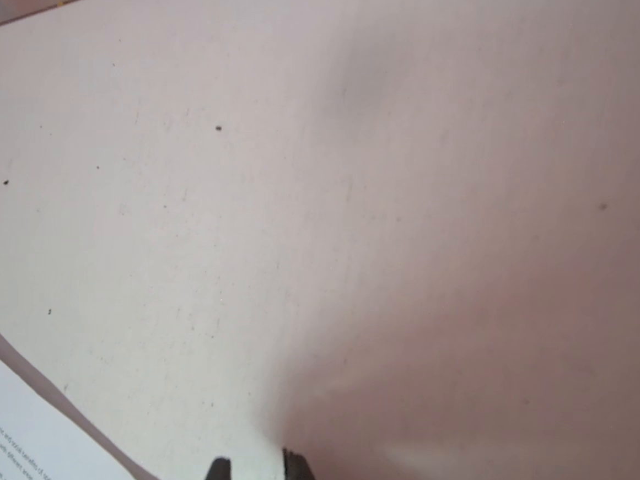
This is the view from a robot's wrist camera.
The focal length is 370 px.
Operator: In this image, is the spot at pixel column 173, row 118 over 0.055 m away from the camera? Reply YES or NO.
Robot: YES
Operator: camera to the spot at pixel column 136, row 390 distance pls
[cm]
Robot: 12.8 cm
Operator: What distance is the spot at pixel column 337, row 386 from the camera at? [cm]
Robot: 9.9 cm
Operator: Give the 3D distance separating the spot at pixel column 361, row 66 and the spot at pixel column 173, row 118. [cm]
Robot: 7.2 cm
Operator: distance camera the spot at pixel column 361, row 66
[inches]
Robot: 4.2 in
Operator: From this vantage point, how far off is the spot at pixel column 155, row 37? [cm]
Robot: 14.6 cm
